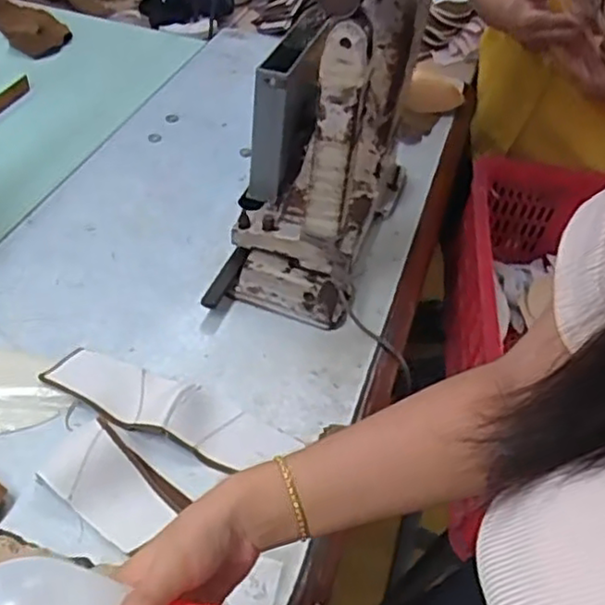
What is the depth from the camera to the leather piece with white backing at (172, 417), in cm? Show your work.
Edges: (62, 359), (277, 455)
Actual size parallel to the image plane ≈ 24.9 cm
Apparent size = √((277 − 62)² + (455 − 359)²) = 235 px
Focal length ≈ 660 px
Distance = focal length × actual size / apparent size = 660 × 24.9 / 235 = 69.9 cm
